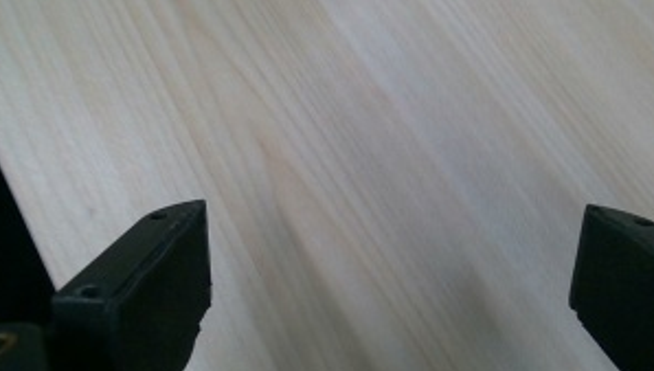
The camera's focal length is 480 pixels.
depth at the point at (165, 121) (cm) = 14.3
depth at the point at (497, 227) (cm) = 13.3
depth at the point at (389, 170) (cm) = 13.8
